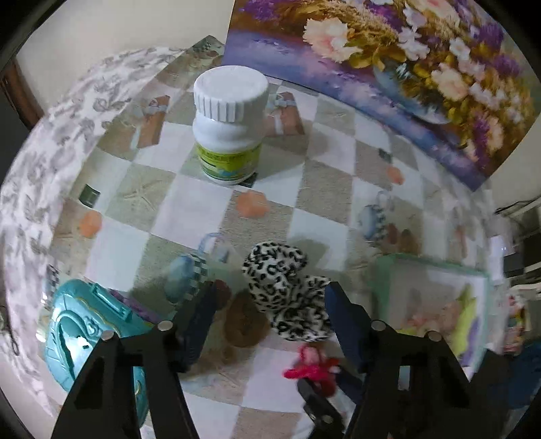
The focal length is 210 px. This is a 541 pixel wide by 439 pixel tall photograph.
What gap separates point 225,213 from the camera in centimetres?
19.0

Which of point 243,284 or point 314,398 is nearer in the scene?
point 314,398

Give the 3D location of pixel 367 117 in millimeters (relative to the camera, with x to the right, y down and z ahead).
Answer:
(160, -188, 275)

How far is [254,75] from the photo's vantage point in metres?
0.113

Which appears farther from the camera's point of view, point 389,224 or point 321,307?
point 389,224

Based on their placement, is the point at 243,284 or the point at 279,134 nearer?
the point at 243,284

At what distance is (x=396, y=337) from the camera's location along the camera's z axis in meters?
0.066

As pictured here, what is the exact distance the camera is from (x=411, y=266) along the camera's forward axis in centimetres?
20.5

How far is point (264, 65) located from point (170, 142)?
19.8cm

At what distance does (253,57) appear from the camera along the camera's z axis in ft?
0.783

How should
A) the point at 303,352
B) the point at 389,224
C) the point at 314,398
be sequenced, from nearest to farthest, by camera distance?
the point at 314,398 < the point at 303,352 < the point at 389,224

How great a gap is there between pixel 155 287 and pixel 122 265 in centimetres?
4.1

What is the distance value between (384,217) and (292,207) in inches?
4.58

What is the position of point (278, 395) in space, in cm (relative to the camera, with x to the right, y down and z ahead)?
(0.8, 15.2, 14.8)

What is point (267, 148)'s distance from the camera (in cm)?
22.0

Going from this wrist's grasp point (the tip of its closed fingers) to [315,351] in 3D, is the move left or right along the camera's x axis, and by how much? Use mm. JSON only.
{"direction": "right", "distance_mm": 39}

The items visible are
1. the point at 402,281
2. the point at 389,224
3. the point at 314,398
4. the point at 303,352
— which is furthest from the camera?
the point at 389,224

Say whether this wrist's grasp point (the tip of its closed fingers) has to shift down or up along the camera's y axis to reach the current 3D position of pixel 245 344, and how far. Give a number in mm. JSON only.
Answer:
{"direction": "down", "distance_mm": 63}

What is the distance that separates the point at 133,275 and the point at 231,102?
0.540ft

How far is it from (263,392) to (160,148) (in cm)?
27.4

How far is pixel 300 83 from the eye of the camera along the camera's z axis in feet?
0.870

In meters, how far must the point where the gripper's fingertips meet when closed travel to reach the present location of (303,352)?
0.078

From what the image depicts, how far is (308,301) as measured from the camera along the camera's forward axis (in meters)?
0.148

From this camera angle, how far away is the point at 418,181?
253 mm

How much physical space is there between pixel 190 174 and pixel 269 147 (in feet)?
0.303

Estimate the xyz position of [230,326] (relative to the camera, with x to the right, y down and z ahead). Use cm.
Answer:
(-3.3, 8.1, 16.2)

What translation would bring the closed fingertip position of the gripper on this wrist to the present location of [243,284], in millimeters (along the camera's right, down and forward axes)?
(-22, 11, 45)
